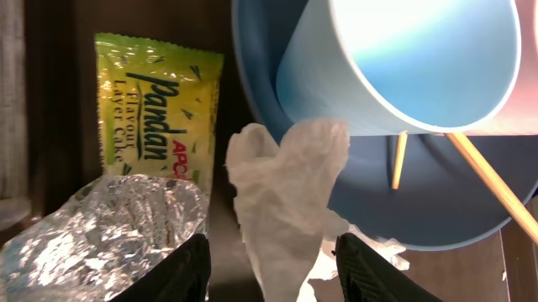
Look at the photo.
(1) Coming at the silver foil wrapper from the side nearest the gripper: is that from the right or left in the image? Answer in JSON.
Solution: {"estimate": "right"}
(2) Suppose the frame gets spun around a half turn. Would the yellow-green packet near column 157, row 75 then be to the left or right of the cup? Answer in JSON.
Solution: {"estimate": "right"}
(3) The yellow-green packet near column 157, row 75 is not as close as the cup to which side edge of the photo, right or left? Answer in JSON.
Solution: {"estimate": "right"}
(4) Sweeping a ruler's edge bottom-to-top across the picture, which object does it meet first, the yellow-green packet near column 157, row 75 or the silver foil wrapper? Answer in JSON.
Solution: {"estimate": "the silver foil wrapper"}
